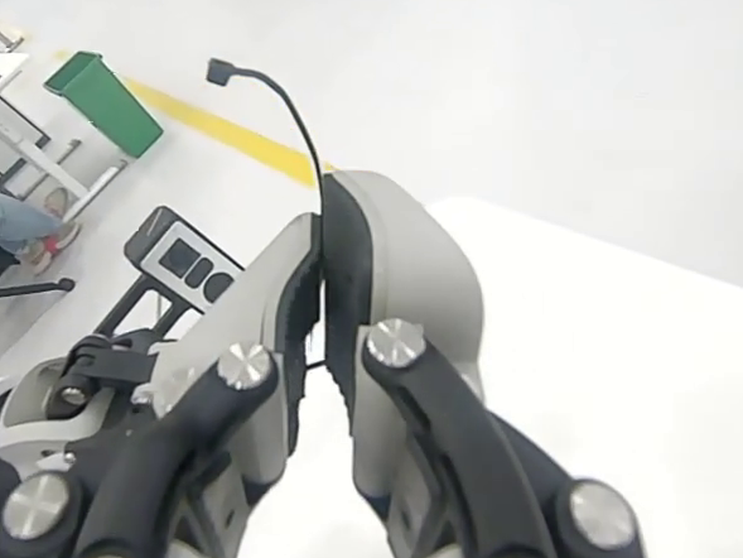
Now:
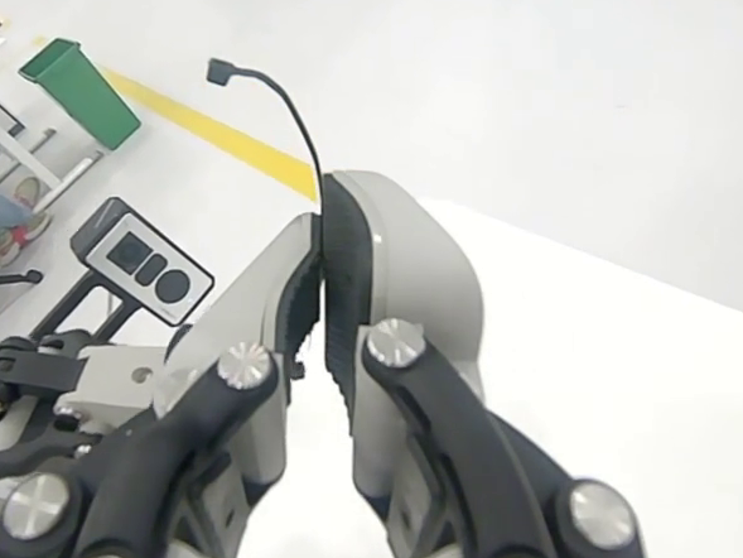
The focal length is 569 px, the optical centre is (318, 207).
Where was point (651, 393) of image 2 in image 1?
[677, 380]
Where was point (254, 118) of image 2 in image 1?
[274, 121]
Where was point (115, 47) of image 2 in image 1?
[135, 57]
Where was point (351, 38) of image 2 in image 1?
[367, 38]
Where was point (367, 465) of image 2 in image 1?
on the gripper
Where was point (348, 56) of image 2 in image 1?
[365, 55]
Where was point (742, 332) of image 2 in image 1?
out of view
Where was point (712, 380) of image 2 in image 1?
[736, 366]
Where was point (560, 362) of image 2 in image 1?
[586, 353]
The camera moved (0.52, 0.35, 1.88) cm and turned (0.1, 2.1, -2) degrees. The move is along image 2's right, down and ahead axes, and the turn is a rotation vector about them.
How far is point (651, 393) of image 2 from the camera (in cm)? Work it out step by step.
Match in image 1: (677, 380)
Lens distortion: small
With the camera's turn undone = (677, 380) rotated by (-0.1, -2.1, 2) degrees = (643, 389)
Disparity in x = 643 - 651 = -8 px, too small to triangulate
Depth ≈ 34.5 cm
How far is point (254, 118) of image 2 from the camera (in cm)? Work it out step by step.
Match in image 1: (274, 121)
Lens distortion: small
With the camera's turn undone = (274, 121) rotated by (-0.1, -2.1, 2) degrees = (256, 120)
Disparity in x = 256 - 254 = 2 px, too small to triangulate
Depth ≈ 215.2 cm
